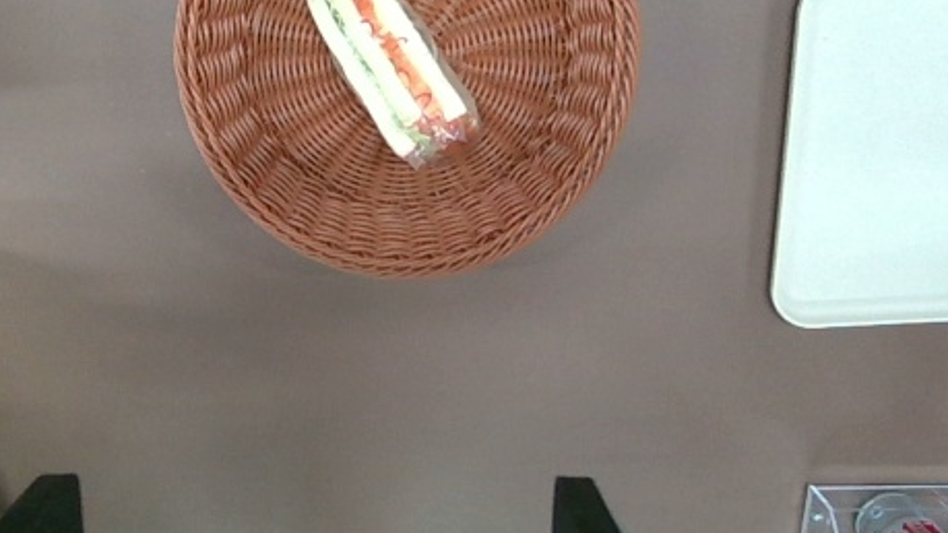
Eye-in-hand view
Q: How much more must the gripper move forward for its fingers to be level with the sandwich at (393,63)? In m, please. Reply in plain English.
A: Counting only the direction the gripper points, the sandwich at (393,63) is ahead of the jaw tips by 0.317 m.
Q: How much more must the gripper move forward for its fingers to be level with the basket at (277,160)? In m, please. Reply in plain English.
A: Counting only the direction the gripper points, the basket at (277,160) is ahead of the jaw tips by 0.413 m.
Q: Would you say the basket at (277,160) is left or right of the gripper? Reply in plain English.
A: Aligning the TCP with the basket at (277,160) requires a shift to the left.
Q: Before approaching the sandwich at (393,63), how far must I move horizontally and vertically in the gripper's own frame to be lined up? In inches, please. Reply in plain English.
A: The alignment correction needed for the sandwich at (393,63) in the tool frame is 0.8 in right and 3.9 in up.
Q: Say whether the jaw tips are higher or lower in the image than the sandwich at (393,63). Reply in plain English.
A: The jaw tips are lower in the image.
